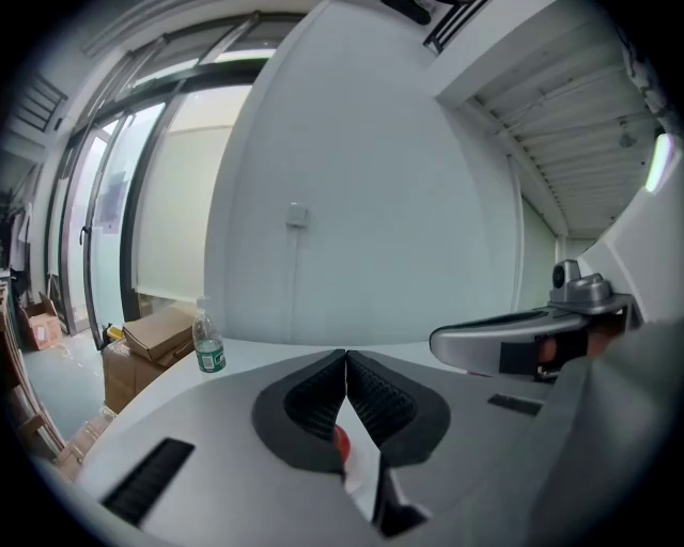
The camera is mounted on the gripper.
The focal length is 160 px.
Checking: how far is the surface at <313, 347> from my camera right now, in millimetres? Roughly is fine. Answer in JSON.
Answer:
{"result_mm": 566}
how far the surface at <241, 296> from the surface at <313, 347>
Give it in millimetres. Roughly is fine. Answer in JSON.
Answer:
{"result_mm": 358}
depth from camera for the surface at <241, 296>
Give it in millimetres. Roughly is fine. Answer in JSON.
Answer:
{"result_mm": 589}
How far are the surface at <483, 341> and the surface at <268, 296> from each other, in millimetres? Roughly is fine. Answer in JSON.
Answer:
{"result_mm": 669}
